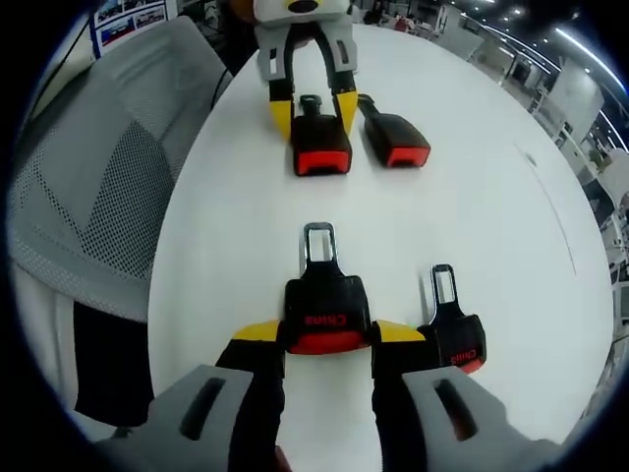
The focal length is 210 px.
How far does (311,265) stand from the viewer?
140 millimetres

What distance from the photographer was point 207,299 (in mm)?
133

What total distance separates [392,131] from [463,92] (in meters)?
0.421

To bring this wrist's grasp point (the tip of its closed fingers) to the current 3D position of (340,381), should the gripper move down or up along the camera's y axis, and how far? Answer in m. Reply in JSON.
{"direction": "down", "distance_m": 0.034}

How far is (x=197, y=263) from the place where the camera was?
5.73 inches

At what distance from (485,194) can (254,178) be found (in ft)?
0.890

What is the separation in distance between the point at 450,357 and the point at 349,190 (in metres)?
0.157

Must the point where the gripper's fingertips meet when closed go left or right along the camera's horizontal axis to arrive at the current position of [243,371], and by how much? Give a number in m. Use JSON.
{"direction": "left", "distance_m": 0.033}

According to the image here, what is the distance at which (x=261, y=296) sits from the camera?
138mm

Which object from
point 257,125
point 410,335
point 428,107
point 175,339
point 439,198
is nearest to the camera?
point 410,335

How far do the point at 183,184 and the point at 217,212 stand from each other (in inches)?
2.61

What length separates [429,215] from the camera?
0.177m

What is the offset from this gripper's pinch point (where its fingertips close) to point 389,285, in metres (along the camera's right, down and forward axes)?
(0.047, -0.025, 0.020)

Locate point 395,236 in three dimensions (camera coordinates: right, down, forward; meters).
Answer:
(0.062, 0.000, 0.165)

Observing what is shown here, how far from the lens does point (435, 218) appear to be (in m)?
0.176

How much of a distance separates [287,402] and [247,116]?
1.030 feet

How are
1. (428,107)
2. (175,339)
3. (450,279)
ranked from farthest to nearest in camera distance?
(428,107)
(450,279)
(175,339)

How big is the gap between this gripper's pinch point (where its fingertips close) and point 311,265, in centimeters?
4.5

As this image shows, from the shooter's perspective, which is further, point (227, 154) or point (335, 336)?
point (227, 154)

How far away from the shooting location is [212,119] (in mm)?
239

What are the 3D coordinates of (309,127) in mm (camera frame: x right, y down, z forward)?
(-11, -101, 176)

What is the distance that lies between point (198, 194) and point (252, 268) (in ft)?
0.326

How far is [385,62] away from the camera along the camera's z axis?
37.9 centimetres

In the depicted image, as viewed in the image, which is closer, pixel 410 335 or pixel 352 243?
pixel 410 335

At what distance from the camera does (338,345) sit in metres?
0.103

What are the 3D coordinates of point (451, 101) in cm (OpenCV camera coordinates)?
(26.9, -27.6, 29.9)

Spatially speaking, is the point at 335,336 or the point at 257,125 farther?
the point at 257,125
